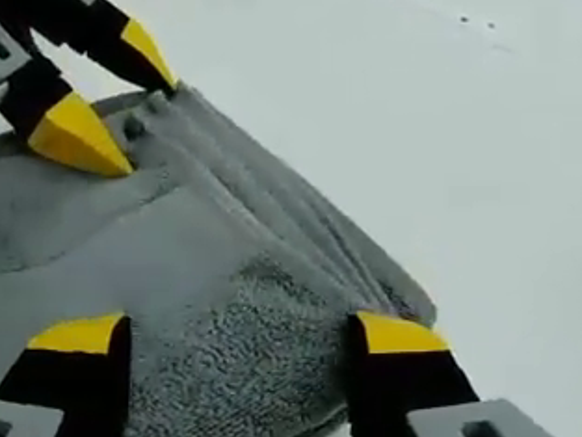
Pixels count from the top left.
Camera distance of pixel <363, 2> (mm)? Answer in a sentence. The camera is separated from pixel <363, 2> by 378 millimeters.
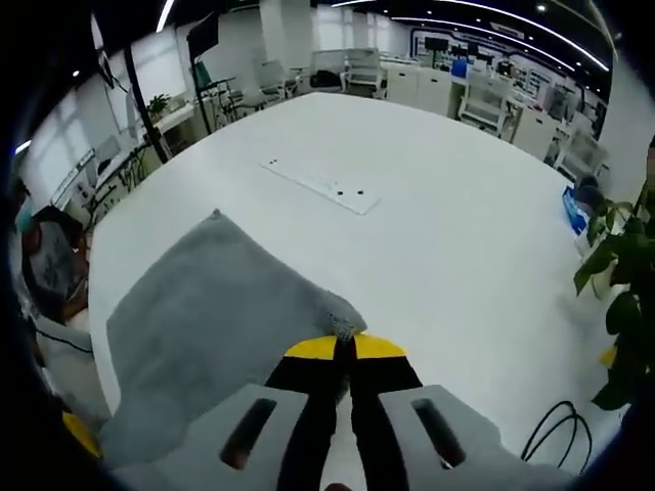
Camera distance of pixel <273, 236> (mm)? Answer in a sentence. The camera is separated from pixel <273, 236> by 314 millimeters.
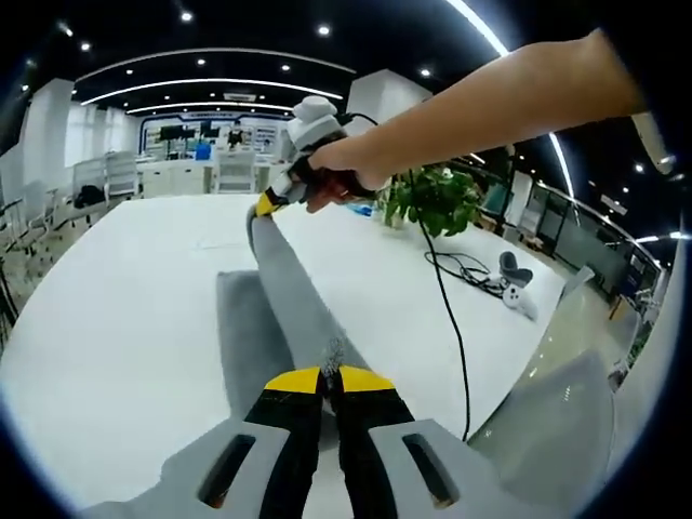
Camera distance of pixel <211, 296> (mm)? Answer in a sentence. The camera is separated from pixel <211, 296> by 354 millimeters.
